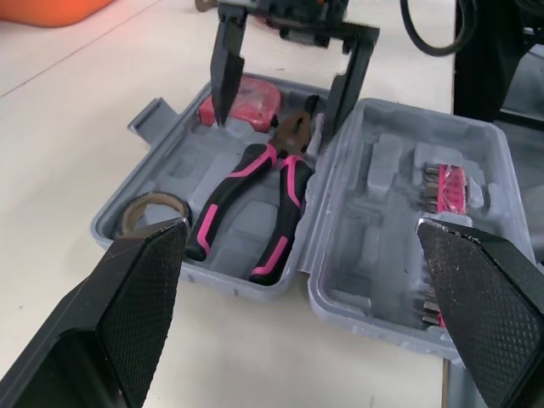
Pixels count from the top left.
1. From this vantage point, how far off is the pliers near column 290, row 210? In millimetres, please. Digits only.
208
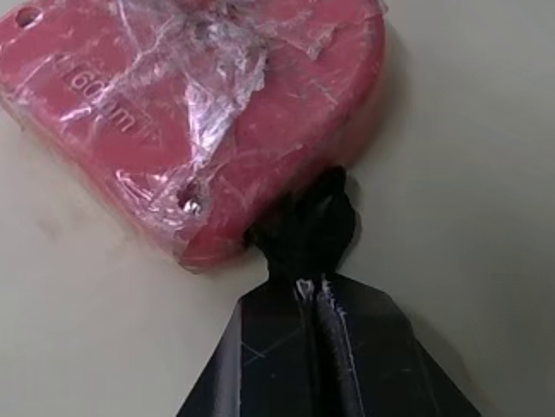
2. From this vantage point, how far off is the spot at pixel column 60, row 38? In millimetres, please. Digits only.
104
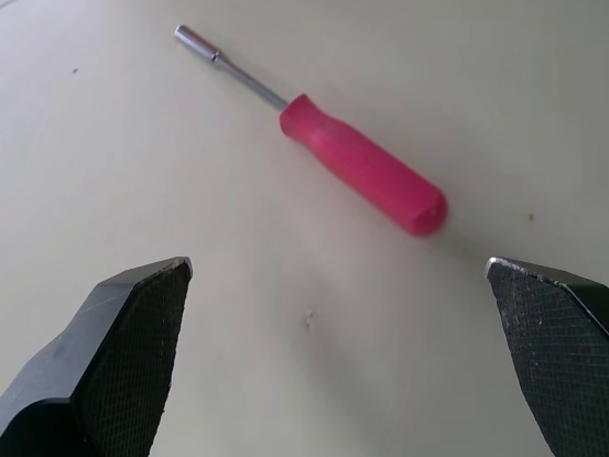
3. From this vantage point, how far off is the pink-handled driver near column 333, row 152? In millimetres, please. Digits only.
182
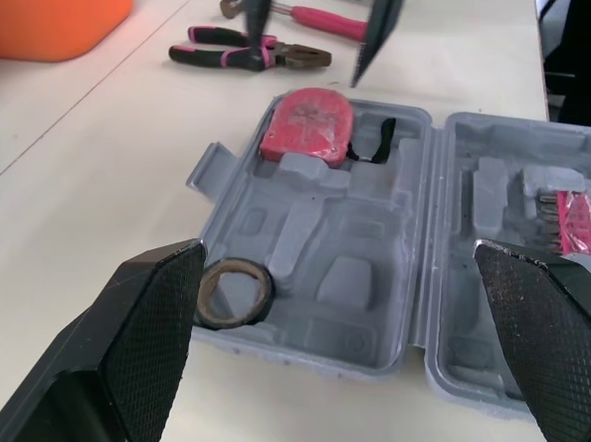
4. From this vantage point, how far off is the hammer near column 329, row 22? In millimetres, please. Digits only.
392
